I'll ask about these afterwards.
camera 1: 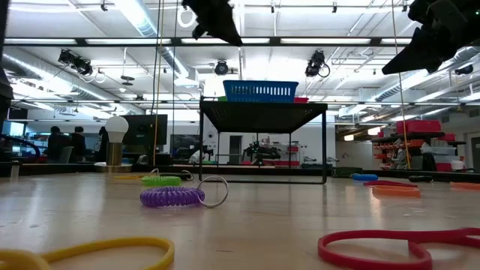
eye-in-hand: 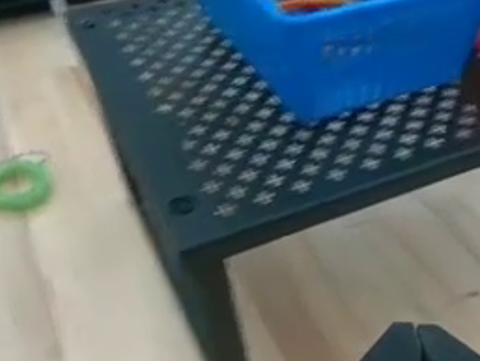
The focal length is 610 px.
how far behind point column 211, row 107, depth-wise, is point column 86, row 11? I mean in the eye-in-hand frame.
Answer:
roughly 8.8 centimetres
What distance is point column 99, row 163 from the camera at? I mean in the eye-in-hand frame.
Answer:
roughly 50.0 centimetres
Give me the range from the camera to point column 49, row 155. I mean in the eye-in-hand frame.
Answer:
roughly 51.2 centimetres
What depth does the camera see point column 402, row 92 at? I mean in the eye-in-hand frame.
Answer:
roughly 28.0 centimetres
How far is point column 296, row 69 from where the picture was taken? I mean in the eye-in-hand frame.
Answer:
roughly 24.8 centimetres
